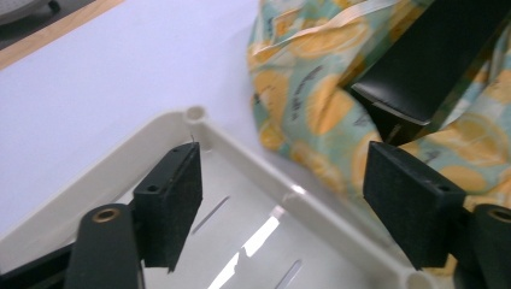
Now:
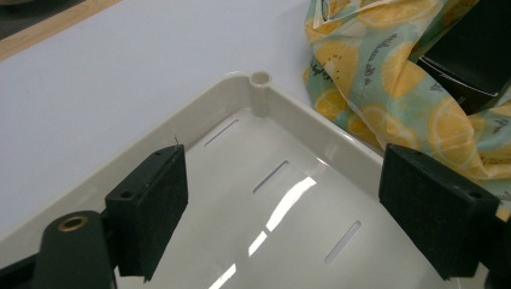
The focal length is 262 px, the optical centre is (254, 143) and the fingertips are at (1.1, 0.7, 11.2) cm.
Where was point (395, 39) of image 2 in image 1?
[321, 71]
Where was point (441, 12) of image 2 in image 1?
[370, 39]
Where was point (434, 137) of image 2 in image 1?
[357, 178]
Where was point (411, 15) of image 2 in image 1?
[339, 43]
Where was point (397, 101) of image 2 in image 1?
[323, 138]
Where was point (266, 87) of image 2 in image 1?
[201, 123]
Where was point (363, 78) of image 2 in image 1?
[290, 113]
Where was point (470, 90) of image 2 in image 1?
[402, 119]
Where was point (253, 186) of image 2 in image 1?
[193, 226]
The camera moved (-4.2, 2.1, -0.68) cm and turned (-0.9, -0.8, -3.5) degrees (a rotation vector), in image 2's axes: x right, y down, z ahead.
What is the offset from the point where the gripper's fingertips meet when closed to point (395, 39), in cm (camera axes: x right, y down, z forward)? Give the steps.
Match in image 1: (321, 71)
Lens distortion: small
With the camera's turn undone = (321, 71) rotated by (0.9, 0.8, 3.5) degrees = (330, 71)
Shift in x = 330 - 395 = -65 px
Pixels from centre = 330 - 254 = 76 px
Depth = (focal length · move right - pixels from centre · move ahead) / shift = (262 · (-4.2) - 76 · (-0.68)) / (-65) = (-1100.4 - (-51.68)) / (-65) = -1048.72 / (-65) = 16.1 cm
Right of the camera ≈ 8.8 cm
Down from the camera ≈ -6.6 cm
Offset = (right, down, depth) - fingertips = (8.8, -6.6, 16.1) - (1.1, 0.7, 11.2) = (7.7, -7.3, 4.9) cm
Between the fingers? no
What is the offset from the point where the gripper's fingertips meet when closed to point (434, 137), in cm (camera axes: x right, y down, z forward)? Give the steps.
Match in image 1: (357, 178)
Lens distortion: small
With the camera's turn undone = (357, 178) rotated by (0.9, 0.8, 3.5) degrees = (359, 180)
Shift in x = 359 - 434 = -75 px
Pixels from centre = 359 - 254 = 105 px
Depth = (focal length · move right - pixels from centre · move ahead) / shift = (262 · (-4.2) - 105 · (-0.68)) / (-75) = (-1100.4 - (-71.4)) / (-75) = -1029 / (-75) = 13.7 cm
Right of the camera = (x - centre x) · depth / focal length = (434 - 254) · 13.7 / 262 = 9.4 cm
Down from the camera = (y - centre y) · depth / focal length = (137 - 143) · 13.7 / 262 = -0.3 cm
Offset = (right, down, depth) - fingertips = (9.4, -0.3, 13.7) - (1.1, 0.7, 11.2) = (8.3, -1.0, 2.5) cm
Between the fingers? no
